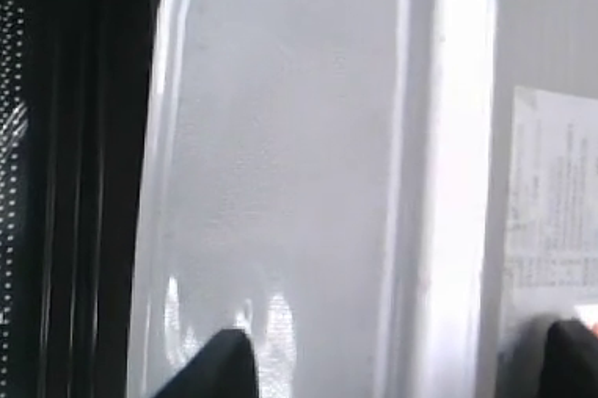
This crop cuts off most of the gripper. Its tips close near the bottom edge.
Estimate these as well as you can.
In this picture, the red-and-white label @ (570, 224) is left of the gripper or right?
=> right
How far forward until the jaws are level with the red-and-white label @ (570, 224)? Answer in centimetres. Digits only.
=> 2
